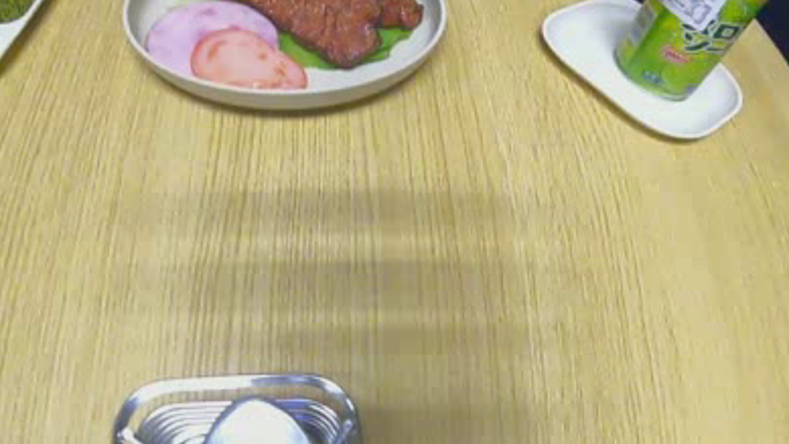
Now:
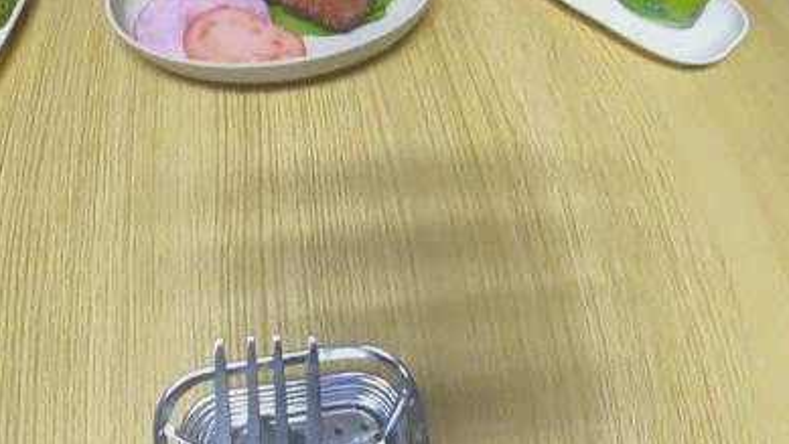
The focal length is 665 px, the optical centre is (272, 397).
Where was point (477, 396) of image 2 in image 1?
[418, 432]
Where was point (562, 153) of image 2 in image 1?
[536, 209]
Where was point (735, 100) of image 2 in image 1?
[712, 176]
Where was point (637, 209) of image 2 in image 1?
[598, 271]
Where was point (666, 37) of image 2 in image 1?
[657, 108]
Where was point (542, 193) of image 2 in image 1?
[509, 246]
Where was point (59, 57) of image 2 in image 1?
[70, 55]
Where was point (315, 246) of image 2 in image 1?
[286, 272]
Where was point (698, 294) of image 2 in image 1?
[643, 357]
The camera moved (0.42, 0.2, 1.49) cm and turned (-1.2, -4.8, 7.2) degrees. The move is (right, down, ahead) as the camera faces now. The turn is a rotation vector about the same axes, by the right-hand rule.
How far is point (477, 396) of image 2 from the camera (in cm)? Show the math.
In image 1: (418, 432)
Lens distortion: small
Without the rotation = (418, 432) rotated by (1.2, 4.8, -7.2) degrees = (480, 396)
Disparity in x = 480 - 477 = 3 px, too small to triangulate
Depth: about 27.1 cm
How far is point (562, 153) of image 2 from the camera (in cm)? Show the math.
In image 1: (536, 209)
Lens distortion: too large to triangulate
Depth: about 29.3 cm
